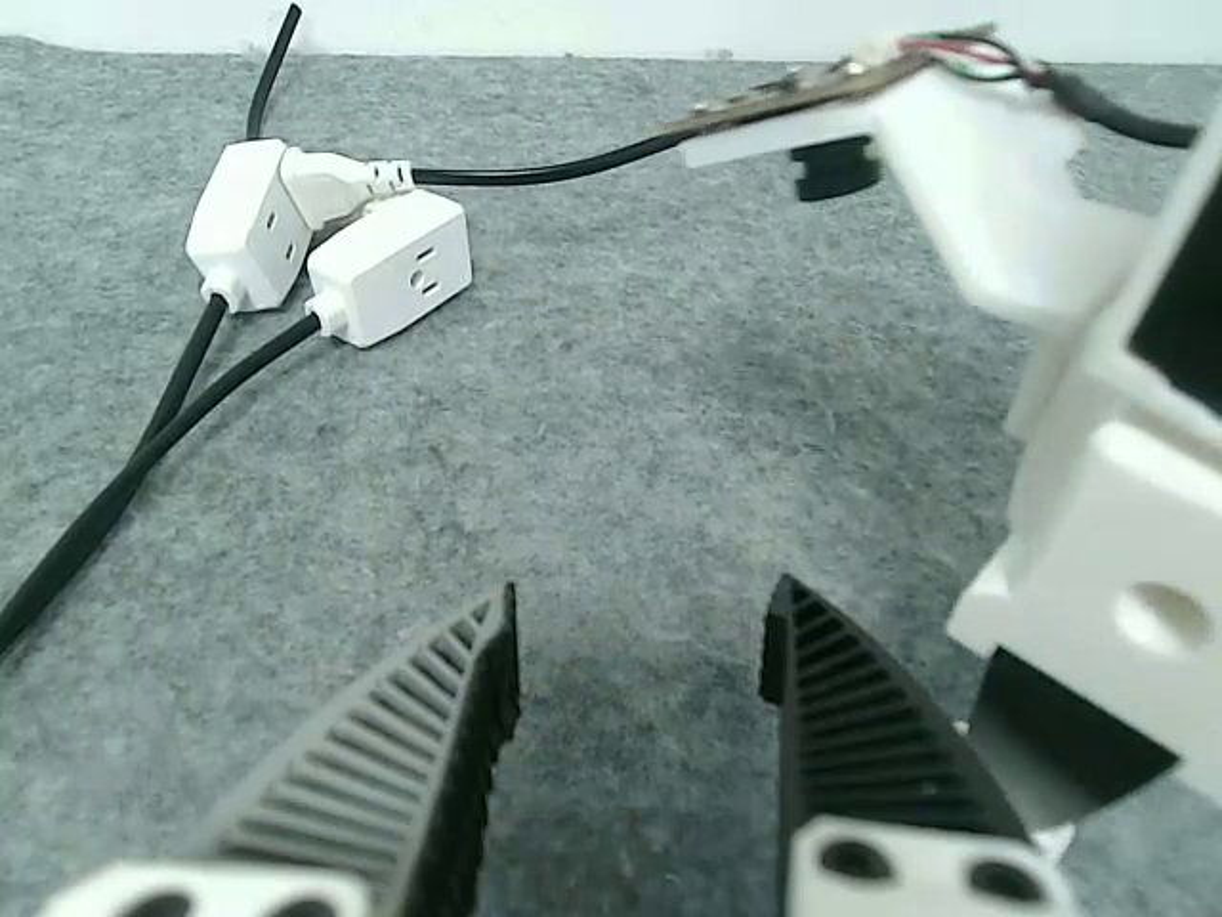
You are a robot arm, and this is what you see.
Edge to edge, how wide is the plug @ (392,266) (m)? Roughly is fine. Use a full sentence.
Side to side, the width of the plug @ (392,266) is about 0.03 m.
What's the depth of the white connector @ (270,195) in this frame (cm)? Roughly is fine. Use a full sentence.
Along the camera's viewing axis, the white connector @ (270,195) is 26 cm out.
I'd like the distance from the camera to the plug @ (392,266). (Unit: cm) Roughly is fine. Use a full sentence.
Along the camera's viewing axis, the plug @ (392,266) is 25 cm out.
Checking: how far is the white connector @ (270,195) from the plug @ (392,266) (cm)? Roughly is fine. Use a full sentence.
distance from the white connector @ (270,195) to the plug @ (392,266) is roughly 4 cm
